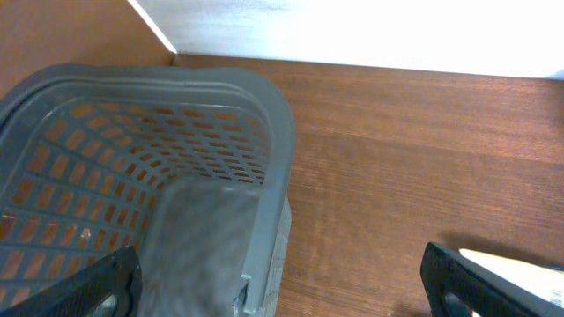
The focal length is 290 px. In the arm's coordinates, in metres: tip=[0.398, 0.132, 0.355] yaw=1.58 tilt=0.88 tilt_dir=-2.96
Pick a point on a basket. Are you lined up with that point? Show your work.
Basket: pixel (274, 98)
Going straight down, the gripper lands at: (332, 277)
Gap right in the image ≈ -0.024 m
Gap up in the image ≈ 0.128 m
Image right, in the arm's axes = (cos(yaw), sin(yaw)) = (cos(1.58), sin(1.58)) = (-0.009, 1.000)
Image up, in the arm's axes = (-sin(yaw), cos(yaw)) = (-1.000, -0.009)
Move = gap right × image right + gap up × image up = -0.024 × (-0.009, 1.000) + 0.128 × (-1.000, -0.009) = (-0.128, -0.025) m
Goal = tip + move = (0.398, 0.132) + (-0.128, -0.025) = (0.270, 0.107) m
Length of the move = √((-0.128)² + (-0.025)²) = 0.130 m
Lined up (within 0.02 m)? 0.130 ≥ 0.02, so no
